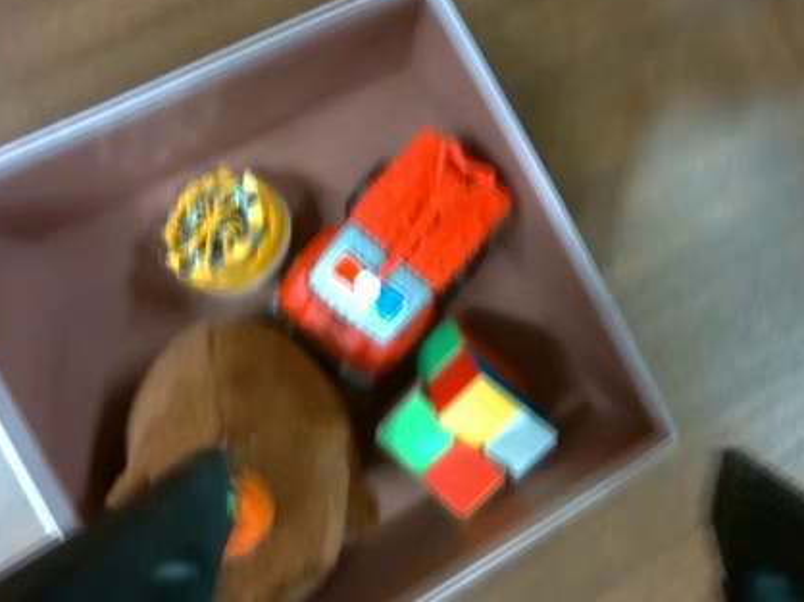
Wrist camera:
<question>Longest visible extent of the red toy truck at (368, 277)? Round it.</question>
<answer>0.09 m</answer>
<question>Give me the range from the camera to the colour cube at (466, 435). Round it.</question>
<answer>0.24 m</answer>
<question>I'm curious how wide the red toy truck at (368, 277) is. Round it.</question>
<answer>0.05 m</answer>
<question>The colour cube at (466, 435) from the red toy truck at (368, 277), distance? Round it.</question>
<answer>0.07 m</answer>
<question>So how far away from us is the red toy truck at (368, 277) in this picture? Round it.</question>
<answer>0.23 m</answer>
